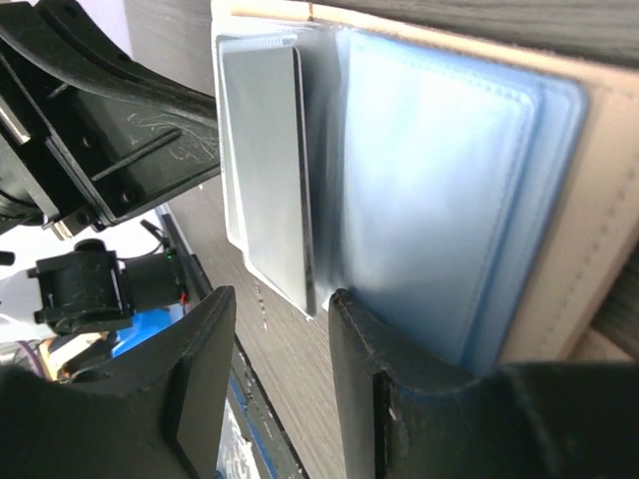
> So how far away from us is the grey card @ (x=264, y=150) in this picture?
About 14.9 cm.
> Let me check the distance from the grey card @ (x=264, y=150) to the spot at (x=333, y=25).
About 4.6 cm.
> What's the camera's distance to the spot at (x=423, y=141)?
About 9.4 cm.
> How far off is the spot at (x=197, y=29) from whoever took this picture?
About 25.5 cm.
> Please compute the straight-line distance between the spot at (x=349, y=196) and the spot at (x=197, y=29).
About 19.1 cm.
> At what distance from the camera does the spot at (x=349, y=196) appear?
About 12.5 cm.
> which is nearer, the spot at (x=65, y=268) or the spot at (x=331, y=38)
The spot at (x=331, y=38).
